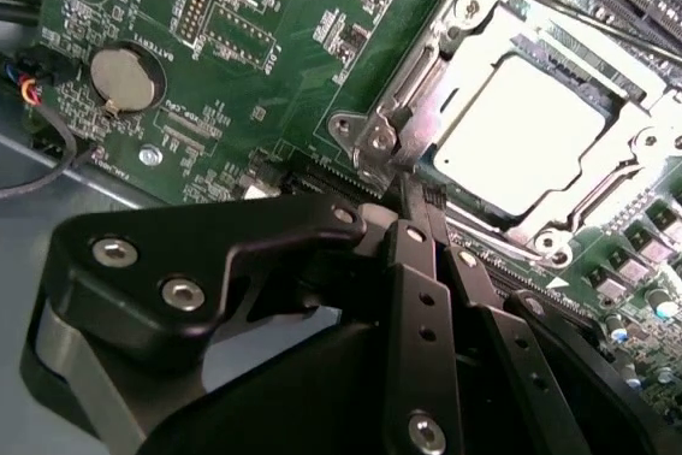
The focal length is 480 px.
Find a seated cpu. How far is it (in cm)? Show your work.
Position in the image: (525, 129)
Edges: (482, 197), (561, 84)
Size in the image = sqrt((561 - 482)^2 + (197 - 84)^2) = 138 px
Actual size: about 4.2 cm
Depth = focal length * actual size / size in the image = 480 * 4.2 / 138 = 14.6 cm
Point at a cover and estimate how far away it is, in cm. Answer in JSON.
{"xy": [410, 99], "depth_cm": 14.4}
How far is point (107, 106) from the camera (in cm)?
15.1
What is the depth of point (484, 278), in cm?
12.1
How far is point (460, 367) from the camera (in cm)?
9.2
